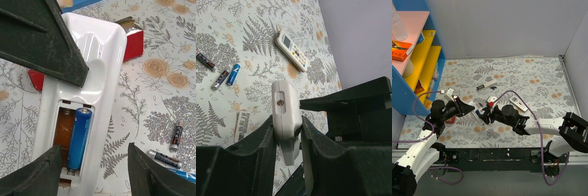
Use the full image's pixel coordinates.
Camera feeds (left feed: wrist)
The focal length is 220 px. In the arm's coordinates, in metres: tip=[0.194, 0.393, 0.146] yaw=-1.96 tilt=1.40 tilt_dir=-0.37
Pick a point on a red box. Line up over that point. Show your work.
Red box: pixel (133, 43)
Where the gripper would land: (94, 150)
Offset right in the picture ≈ 0.051 m
Offset up in the picture ≈ 0.218 m
Picture right, in the arm's axes = (cos(yaw), sin(yaw)) = (cos(-1.96), sin(-1.96)) = (-0.379, -0.925)
Picture up, in the arm's axes = (-sin(yaw), cos(yaw)) = (0.925, -0.379)
Move = offset right × picture right + offset up × picture up = 0.051 × (-0.379, -0.925) + 0.218 × (0.925, -0.379) = (0.182, -0.130) m
New position = tip + move = (0.194, 0.393) + (0.182, -0.130) = (0.376, 0.263) m
Distance to move = √(0.182² + (-0.130)²) = 0.224 m
Already lined up (within 0.02 m)? 0.224 ≥ 0.02, so no
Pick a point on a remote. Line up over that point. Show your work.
Remote: pixel (99, 60)
Where the gripper would land: (94, 150)
Offset right in the picture ≈ 0.006 m
Offset up in the picture ≈ 0.041 m
Picture right, in the arm's axes = (cos(yaw), sin(yaw)) = (cos(-1.96), sin(-1.96)) = (-0.379, -0.925)
Picture up, in the arm's axes = (-sin(yaw), cos(yaw)) = (0.925, -0.379)
Move = offset right × picture right + offset up × picture up = 0.006 × (-0.379, -0.925) + 0.041 × (0.925, -0.379) = (0.036, -0.021) m
New position = tip + move = (0.194, 0.393) + (0.036, -0.021) = (0.230, 0.372) m
Distance to move = √(0.036² + (-0.021)²) = 0.042 m
Already lined up (within 0.02 m)? 0.042 ≥ 0.02, so no
